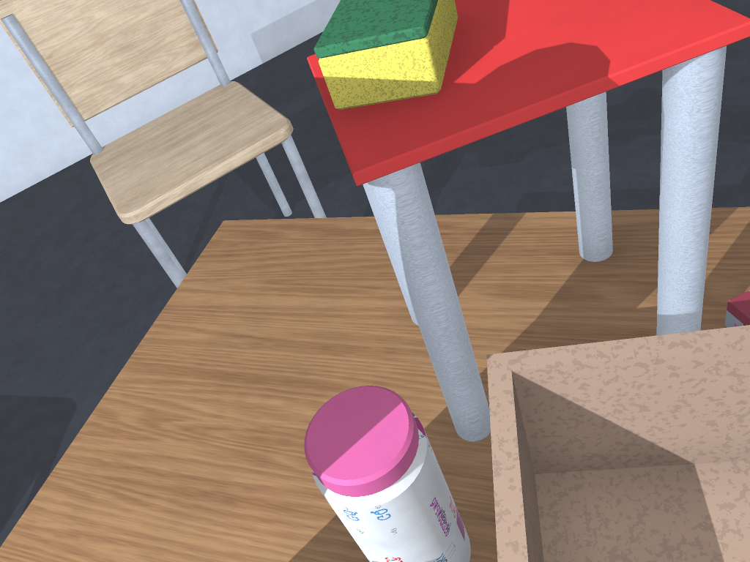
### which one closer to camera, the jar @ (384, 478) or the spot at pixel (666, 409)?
jar @ (384, 478)

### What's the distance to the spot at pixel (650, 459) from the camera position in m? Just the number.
0.410

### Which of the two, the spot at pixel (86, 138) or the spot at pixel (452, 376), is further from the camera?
spot at pixel (86, 138)

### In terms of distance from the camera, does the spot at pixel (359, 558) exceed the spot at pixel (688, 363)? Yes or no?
Yes.

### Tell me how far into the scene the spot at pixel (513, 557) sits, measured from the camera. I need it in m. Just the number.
0.285

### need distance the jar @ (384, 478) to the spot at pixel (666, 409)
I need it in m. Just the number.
0.181

